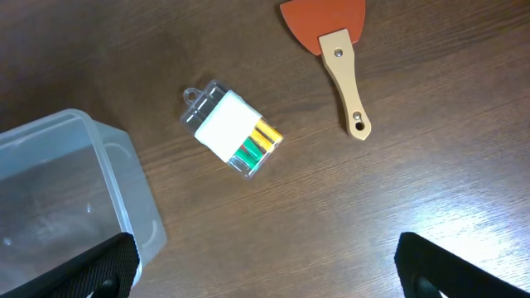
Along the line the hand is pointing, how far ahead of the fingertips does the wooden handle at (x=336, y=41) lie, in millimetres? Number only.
266
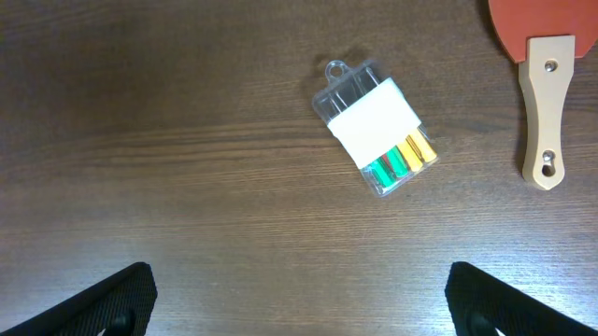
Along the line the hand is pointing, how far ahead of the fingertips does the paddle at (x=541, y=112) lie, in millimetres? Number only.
184
